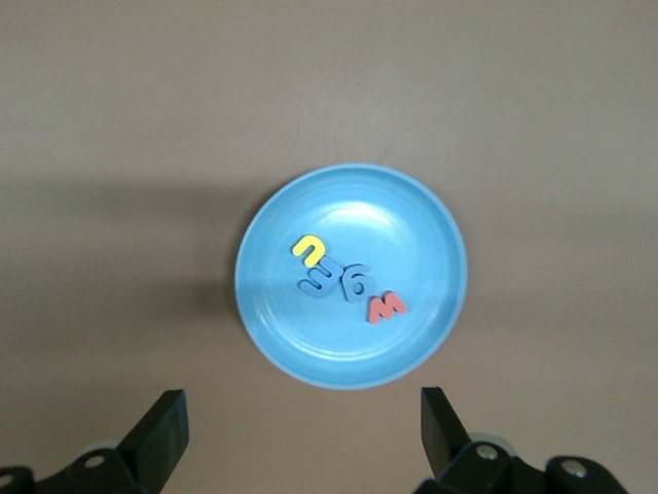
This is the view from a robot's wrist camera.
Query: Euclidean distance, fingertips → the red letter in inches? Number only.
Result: 8.4
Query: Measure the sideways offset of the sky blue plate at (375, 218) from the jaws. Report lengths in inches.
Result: right: 2.1
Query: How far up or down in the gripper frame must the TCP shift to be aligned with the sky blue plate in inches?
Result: up: 2.5
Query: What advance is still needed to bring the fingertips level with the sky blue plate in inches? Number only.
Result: 8.1
